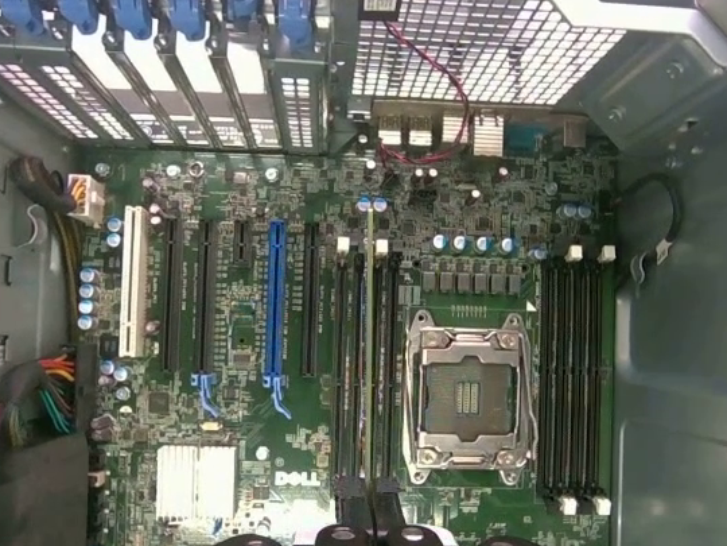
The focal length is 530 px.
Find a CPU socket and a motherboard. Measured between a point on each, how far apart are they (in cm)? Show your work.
CPU socket: pixel (467, 382), depth ≈ 31.6 cm
Motherboard: pixel (308, 321), depth ≈ 31.3 cm
Gap in the image plane ≈ 10.1 cm
Depth gap = 31.6 - 31.3 = 0.3 cm
Straight-line distance = √(gap in the image plane² + depth gap²) = √(10.1² + 0.3²) = 10.1 cm
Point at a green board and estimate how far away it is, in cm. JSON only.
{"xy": [279, 490], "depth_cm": 31.2}
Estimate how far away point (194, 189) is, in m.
0.315
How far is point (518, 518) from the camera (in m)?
0.318
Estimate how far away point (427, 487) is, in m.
0.316
